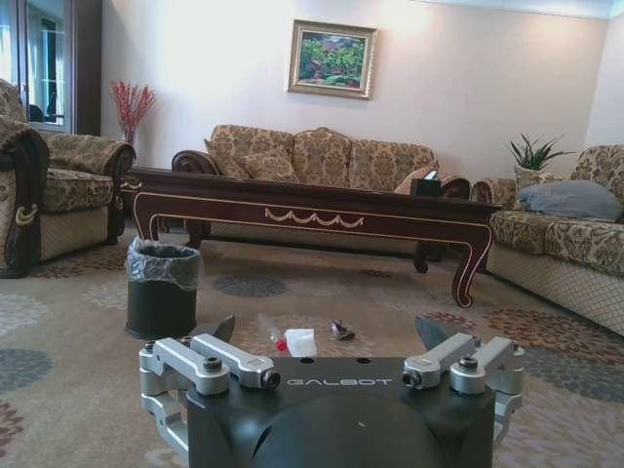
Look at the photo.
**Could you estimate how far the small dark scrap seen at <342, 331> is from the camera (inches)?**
53

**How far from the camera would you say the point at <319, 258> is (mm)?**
2651

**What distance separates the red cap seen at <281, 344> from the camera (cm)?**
115

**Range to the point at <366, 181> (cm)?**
336

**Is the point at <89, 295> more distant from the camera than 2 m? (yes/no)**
no

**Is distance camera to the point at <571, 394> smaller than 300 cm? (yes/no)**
yes

